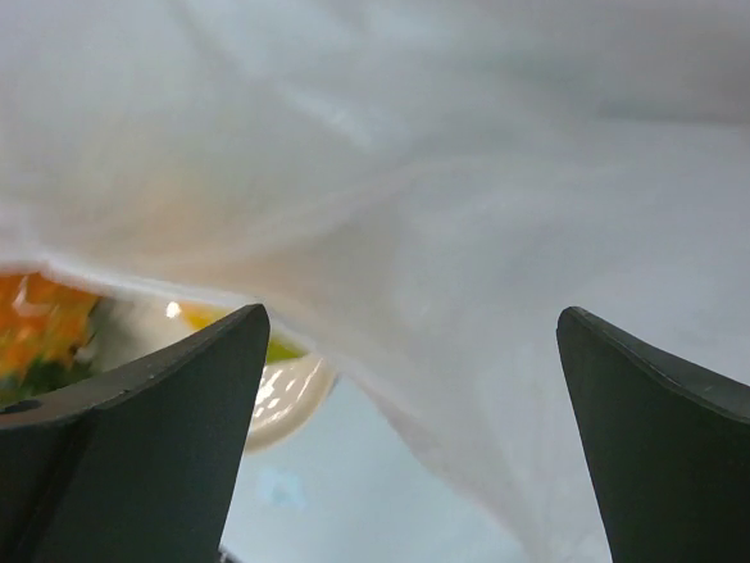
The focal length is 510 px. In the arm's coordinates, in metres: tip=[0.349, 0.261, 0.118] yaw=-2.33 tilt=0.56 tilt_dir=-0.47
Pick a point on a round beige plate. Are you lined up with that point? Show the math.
Round beige plate: at (295, 386)
Going straight down, the gripper lands at: (447, 212)
Error right in the image ≈ -0.085 m
Error up in the image ≈ -0.107 m
Image right, in the arm's axes = (cos(yaw), sin(yaw)) = (cos(-2.33), sin(-2.33)) = (-0.688, -0.725)
Image up, in the arm's axes = (-sin(yaw), cos(yaw)) = (0.725, -0.688)
Move = error right × image right + error up × image up = -0.085 × (-0.688, -0.725) + (-0.107) × (0.725, -0.688) = (-0.019, 0.135) m
New position = tip + move = (0.349, 0.261) + (-0.019, 0.135) = (0.330, 0.396) m
Length of the move = √((-0.019)² + 0.135²) = 0.136 m
Lined up (within 0.02 m)? 0.136 ≥ 0.02, so no
